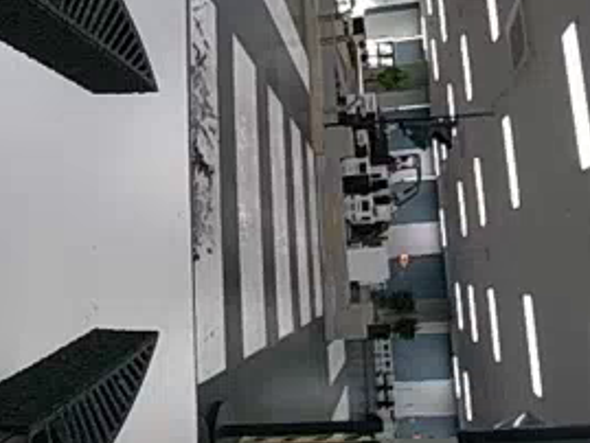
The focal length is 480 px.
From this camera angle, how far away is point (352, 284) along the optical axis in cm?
912.6

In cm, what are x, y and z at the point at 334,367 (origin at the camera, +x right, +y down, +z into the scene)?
(58.9, 213.9, 702.8)

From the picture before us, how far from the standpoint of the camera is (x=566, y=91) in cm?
414.0

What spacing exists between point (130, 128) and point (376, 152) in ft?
31.972

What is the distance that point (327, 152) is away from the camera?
22.678ft

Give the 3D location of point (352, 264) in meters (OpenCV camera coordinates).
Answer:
(1.051, 0.776, 8.687)

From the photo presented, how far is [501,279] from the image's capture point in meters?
7.398

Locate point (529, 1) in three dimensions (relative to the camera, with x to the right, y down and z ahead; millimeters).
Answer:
(2553, -2403, 4935)

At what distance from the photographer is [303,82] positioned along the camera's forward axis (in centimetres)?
626.0

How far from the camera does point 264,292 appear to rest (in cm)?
367.5

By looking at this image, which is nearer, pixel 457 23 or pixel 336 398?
pixel 336 398

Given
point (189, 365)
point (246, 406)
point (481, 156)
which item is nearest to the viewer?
point (189, 365)

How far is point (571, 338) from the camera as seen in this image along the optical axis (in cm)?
455.7

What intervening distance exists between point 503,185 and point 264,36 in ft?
13.903

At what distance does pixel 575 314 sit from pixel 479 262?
474.1 centimetres

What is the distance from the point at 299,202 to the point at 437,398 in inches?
390.37

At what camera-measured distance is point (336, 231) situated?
746.8 centimetres

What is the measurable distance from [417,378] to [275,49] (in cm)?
1098.4

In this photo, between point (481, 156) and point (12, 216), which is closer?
point (12, 216)

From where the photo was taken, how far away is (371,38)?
40.265 ft

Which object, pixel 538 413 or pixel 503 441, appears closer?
pixel 503 441

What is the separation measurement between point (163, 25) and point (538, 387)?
6381 mm

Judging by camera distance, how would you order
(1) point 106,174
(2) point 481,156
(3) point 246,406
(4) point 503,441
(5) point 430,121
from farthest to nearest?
(2) point 481,156 → (5) point 430,121 → (3) point 246,406 → (4) point 503,441 → (1) point 106,174
